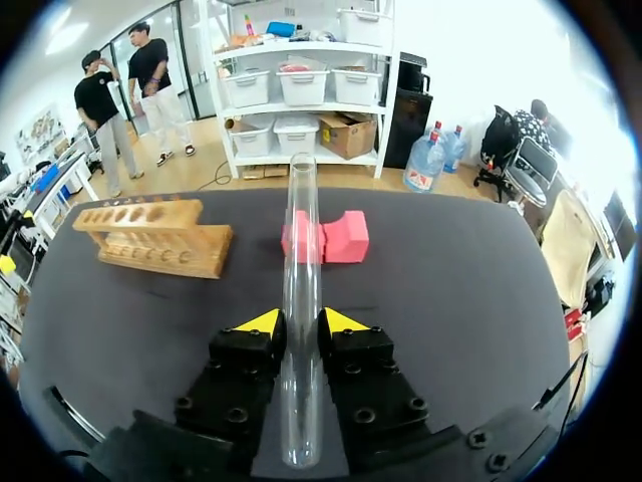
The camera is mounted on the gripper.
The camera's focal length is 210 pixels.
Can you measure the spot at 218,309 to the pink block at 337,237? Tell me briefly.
Roughly 14.5 centimeters in a straight line.
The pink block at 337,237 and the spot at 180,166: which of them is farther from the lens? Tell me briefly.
The spot at 180,166.
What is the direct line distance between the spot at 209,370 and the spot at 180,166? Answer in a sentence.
They're about 235.8 centimeters apart.
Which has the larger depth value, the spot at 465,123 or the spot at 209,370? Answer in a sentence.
The spot at 465,123 lies farther out.
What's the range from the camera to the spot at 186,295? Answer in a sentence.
It's roughly 20.0 centimeters from the lens.
